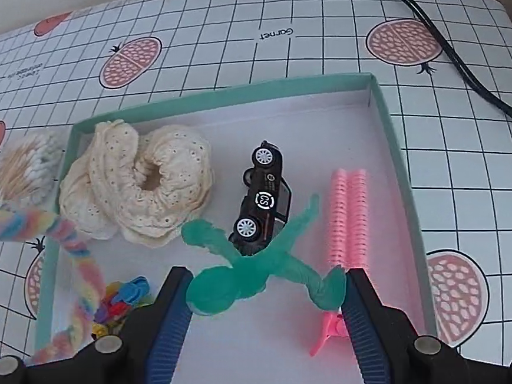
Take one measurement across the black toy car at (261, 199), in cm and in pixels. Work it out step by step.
Physical size ~ 2.5 cm
Edge pixels: (245, 195), (289, 206)
Size in pixels = sqrt((289 - 245)**2 + (206 - 195)**2) = 45 px
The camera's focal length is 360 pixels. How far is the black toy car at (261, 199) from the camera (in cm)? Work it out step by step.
Depth = focal length * physical size / size in pixels = 360 * 2.5 / 45 = 20.0 cm
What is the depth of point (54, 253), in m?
0.213
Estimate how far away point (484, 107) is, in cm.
23.6
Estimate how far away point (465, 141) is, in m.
0.226
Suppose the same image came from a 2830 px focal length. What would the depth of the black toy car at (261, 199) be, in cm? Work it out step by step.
Depth = focal length * physical size / size in pixels = 2830 * 2.5 / 45 = 157.2 cm
